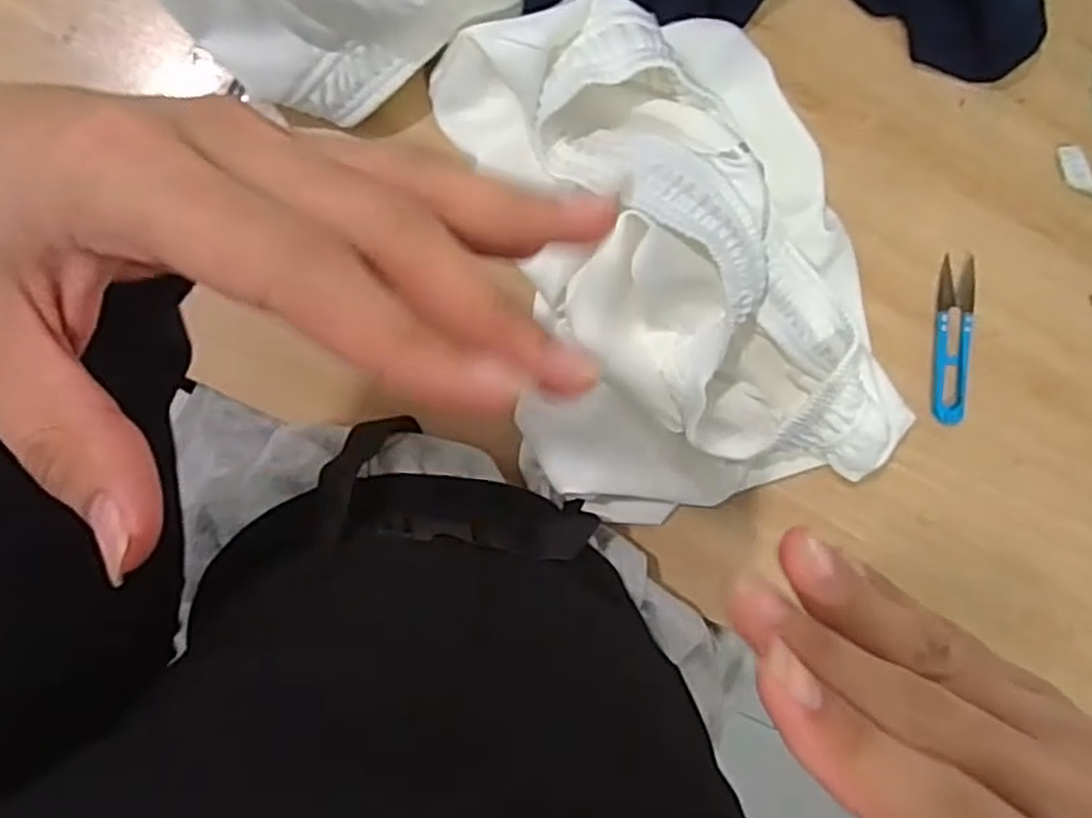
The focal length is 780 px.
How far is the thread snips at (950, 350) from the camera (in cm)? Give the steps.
Edge pixels: (966, 256), (957, 425)
Actual size ≈ 12.3 cm
Apparent size = √((966 - 957)² + (425 - 256)²) = 169 px
Distance from the camera = focal length · actual size / apparent size = 780 · 12.3 / 169 = 56.8 cm
